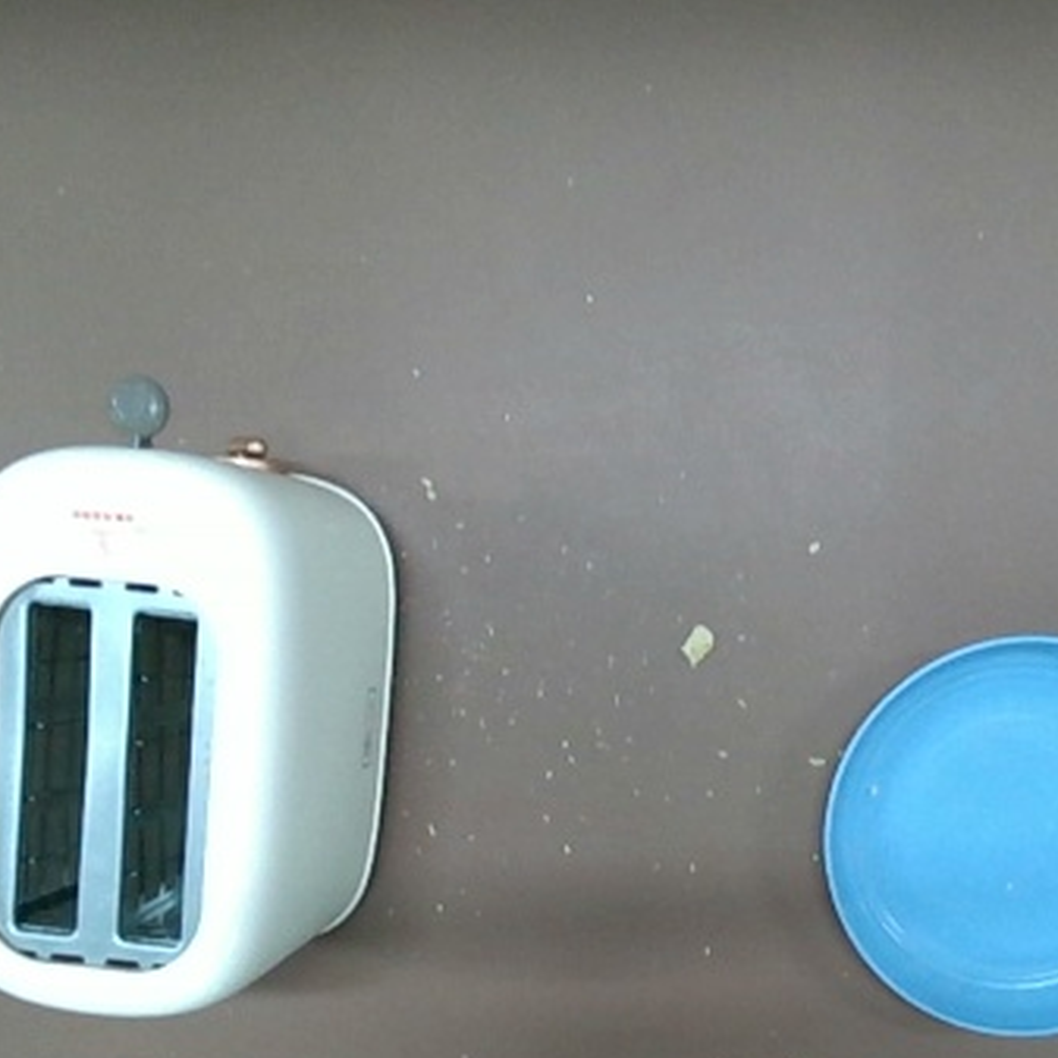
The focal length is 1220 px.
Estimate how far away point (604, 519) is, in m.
0.61
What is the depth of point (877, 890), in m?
0.61
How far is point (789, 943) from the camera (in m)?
0.63
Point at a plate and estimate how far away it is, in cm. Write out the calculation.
Pixel: (1028, 839)
Opposite edges: (1026, 638), (1026, 1034)
Size in the image = 1034 − 638 = 396 px
Real size ≈ 19.7 cm
Distance = focal length × real size / size in the image = 1220 × 19.7 / 396 = 60.7 cm
